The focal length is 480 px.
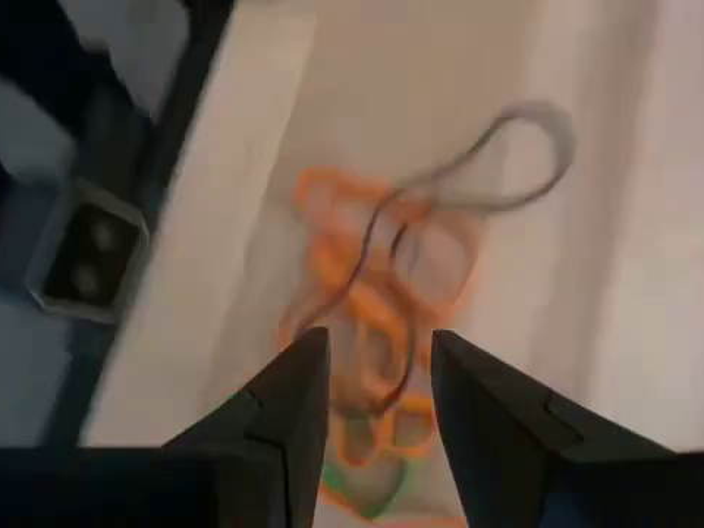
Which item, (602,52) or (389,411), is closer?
(389,411)

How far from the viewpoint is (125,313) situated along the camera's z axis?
0.644 ft

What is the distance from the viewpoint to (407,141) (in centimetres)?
19.8

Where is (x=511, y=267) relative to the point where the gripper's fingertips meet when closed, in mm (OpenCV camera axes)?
(52, -18, 71)

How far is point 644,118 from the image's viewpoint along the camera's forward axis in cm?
18.6

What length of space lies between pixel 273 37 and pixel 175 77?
5.0cm

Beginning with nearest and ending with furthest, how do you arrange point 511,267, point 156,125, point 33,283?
point 33,283, point 511,267, point 156,125

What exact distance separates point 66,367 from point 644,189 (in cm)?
24.3

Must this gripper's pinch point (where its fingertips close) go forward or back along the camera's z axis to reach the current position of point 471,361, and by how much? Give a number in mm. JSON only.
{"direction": "back", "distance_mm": 21}

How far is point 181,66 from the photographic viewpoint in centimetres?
22.4

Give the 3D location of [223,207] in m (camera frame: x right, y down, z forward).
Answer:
(-0.055, -0.024, 0.204)

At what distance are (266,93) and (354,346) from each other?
120mm

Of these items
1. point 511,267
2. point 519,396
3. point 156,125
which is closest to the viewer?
point 519,396

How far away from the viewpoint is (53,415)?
0.634 feet

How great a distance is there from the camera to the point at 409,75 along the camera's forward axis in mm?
205

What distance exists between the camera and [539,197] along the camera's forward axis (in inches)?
7.29

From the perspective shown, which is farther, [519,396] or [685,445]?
[685,445]

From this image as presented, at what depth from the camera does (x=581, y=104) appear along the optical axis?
0.627 ft

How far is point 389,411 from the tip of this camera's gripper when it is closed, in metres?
0.07

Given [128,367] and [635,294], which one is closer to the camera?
[635,294]

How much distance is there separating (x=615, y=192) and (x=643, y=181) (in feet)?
0.04

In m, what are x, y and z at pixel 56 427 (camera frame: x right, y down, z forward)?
(-0.122, 0.068, 0.192)

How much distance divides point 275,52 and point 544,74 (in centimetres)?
11.8

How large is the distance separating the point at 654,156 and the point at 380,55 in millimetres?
117

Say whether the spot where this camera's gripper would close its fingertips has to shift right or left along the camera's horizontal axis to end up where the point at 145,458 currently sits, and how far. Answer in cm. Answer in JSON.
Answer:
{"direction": "left", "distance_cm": 2.2}

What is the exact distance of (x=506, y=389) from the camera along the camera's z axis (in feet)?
0.25

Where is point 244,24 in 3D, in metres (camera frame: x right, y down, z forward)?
(-0.051, -0.114, 0.224)
